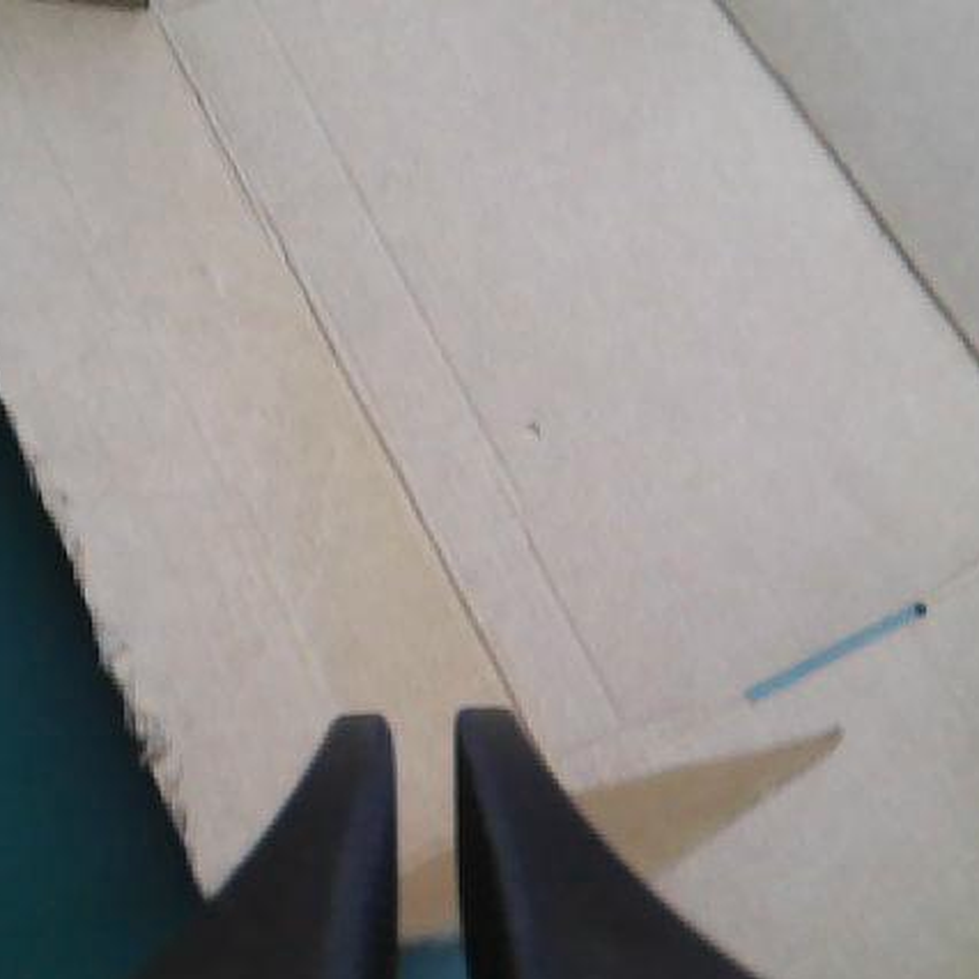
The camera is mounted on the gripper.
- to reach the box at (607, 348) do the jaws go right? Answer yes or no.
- Yes.
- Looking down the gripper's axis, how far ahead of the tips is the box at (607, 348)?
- About 9.0 in.
